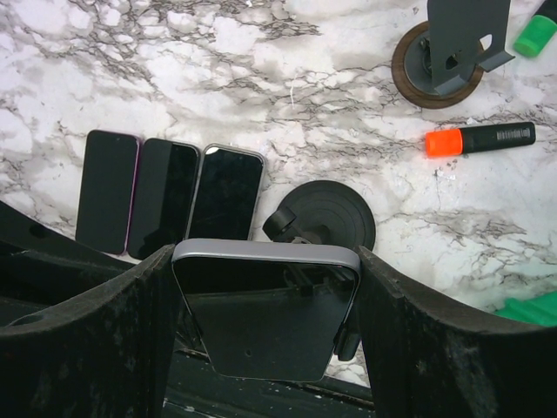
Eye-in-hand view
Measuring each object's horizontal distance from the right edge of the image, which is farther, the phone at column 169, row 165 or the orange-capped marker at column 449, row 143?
the phone
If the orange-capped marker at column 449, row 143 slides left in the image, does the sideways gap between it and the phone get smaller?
yes
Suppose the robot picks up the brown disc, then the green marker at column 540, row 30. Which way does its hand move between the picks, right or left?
right
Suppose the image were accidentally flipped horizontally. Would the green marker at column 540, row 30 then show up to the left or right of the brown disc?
left
